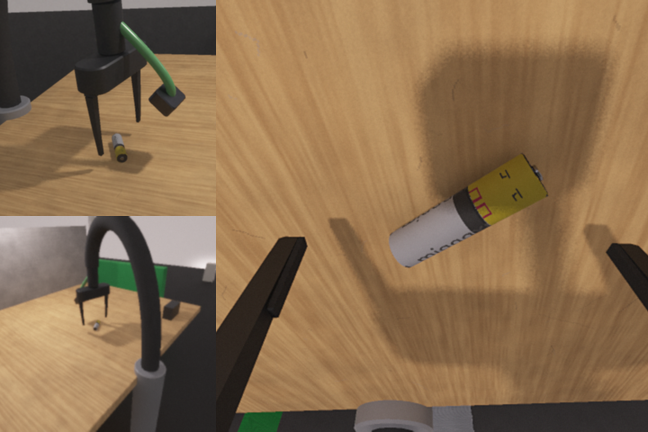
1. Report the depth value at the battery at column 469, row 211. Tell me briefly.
Looking through the camera, the battery at column 469, row 211 is about 0.104 metres away.
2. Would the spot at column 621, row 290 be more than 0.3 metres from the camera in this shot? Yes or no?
No
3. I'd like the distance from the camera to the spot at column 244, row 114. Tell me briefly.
From the viewpoint of this photo, the spot at column 244, row 114 is 0.092 metres away.
